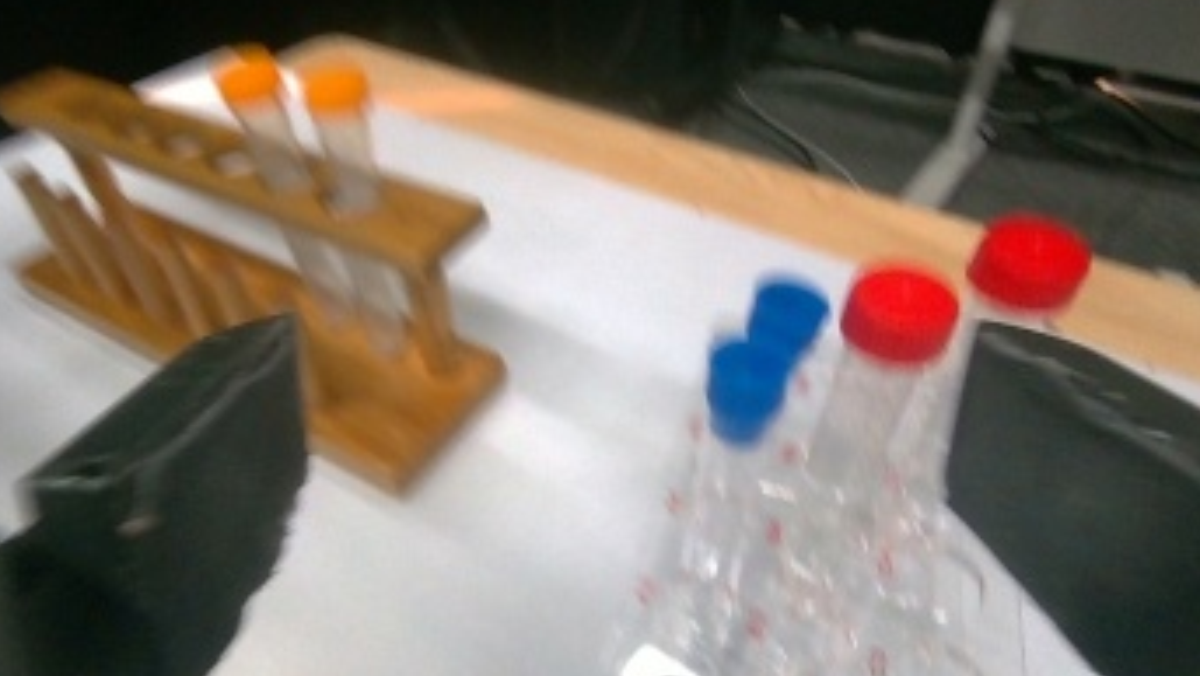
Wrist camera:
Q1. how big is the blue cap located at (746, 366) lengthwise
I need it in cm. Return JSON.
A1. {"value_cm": 2.0}

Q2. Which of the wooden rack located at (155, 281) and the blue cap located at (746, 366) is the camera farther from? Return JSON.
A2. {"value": "wooden rack"}

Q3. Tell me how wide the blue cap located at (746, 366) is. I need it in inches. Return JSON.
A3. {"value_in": 0.6}

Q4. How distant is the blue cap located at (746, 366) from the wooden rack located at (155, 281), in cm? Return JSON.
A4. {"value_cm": 25.3}

